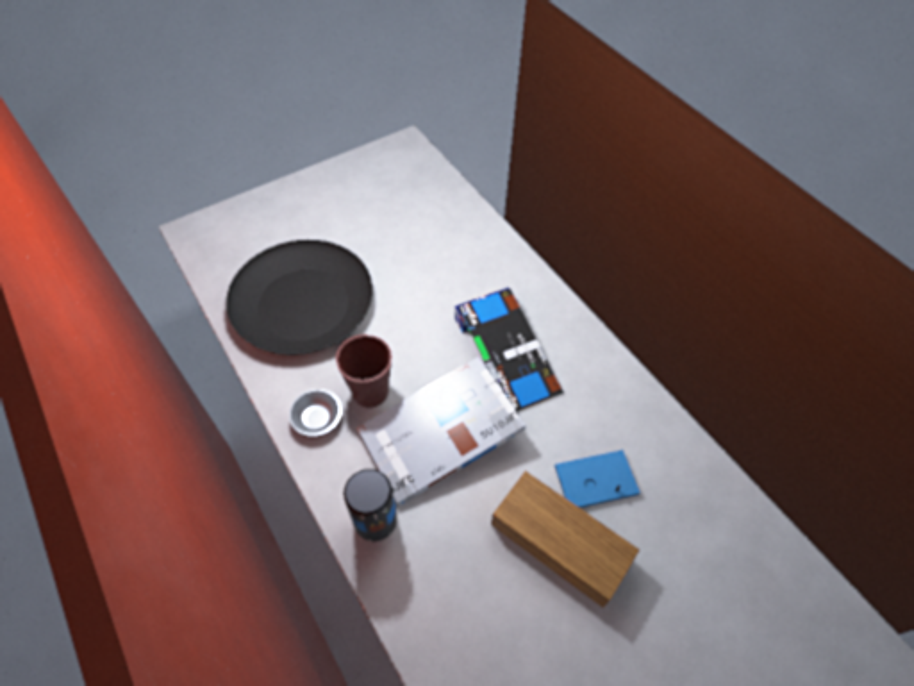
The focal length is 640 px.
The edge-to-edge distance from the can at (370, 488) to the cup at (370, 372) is 14.6 centimeters.
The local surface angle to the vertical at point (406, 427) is 80 degrees.
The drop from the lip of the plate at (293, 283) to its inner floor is 3.2 centimeters.
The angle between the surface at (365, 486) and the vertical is 90 degrees.
